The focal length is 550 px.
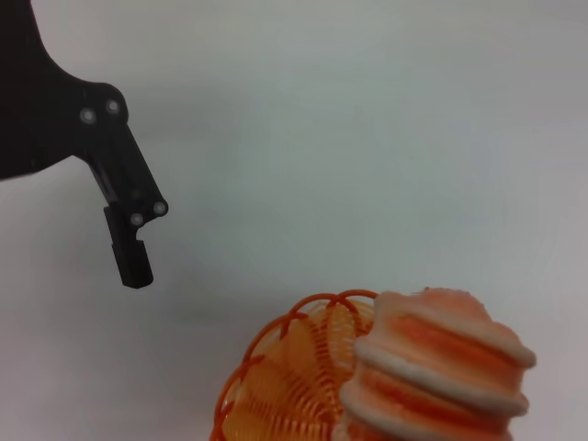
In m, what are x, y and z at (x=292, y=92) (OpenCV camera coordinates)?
(-0.005, -0.089, 0.381)

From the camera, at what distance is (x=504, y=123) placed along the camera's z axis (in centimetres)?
40.3

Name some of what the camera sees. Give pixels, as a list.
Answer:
- basket (286, 387)

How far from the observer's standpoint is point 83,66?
0.36m

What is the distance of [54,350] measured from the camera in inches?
10.99

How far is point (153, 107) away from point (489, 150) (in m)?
0.23

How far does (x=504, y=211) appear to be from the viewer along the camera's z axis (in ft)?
1.21

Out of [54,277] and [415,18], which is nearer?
[54,277]

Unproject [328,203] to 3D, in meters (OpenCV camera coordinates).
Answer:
(0.018, -0.011, 0.346)

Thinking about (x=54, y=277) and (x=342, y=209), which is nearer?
(x=54, y=277)

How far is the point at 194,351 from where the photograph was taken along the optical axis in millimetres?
291

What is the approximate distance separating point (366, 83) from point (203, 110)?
0.389 ft

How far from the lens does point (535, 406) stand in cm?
31.2

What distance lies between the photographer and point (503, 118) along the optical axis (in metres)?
0.41

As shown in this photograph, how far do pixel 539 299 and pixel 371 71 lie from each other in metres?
0.19

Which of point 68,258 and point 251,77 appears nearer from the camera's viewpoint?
point 68,258

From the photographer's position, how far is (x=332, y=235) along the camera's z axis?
336 millimetres

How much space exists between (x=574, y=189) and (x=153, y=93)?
291 millimetres
